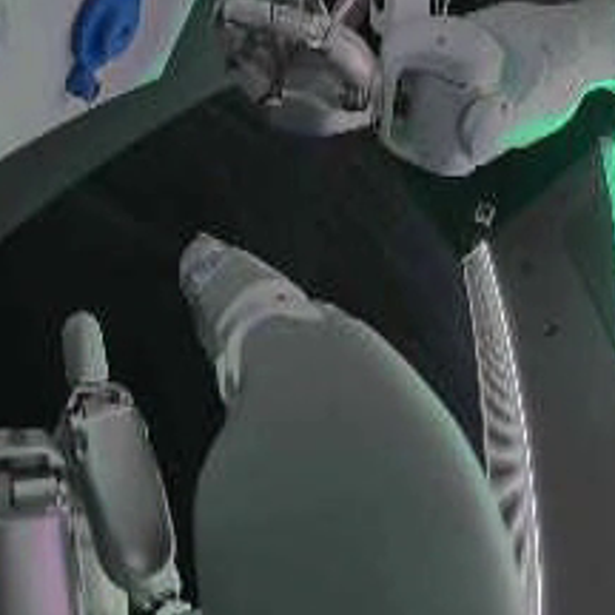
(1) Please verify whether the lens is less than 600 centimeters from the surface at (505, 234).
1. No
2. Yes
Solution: 2
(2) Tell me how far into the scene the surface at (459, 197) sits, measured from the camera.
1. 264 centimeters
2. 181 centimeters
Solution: 1
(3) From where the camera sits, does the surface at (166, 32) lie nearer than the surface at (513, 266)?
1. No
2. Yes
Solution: 2
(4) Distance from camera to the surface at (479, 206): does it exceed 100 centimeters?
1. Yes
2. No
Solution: 1
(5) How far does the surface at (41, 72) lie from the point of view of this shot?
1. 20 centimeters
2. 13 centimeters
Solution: 1
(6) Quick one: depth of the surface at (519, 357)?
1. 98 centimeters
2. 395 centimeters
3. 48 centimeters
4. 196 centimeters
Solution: 4
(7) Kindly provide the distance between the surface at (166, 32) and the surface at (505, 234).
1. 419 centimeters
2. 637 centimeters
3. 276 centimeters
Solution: 3
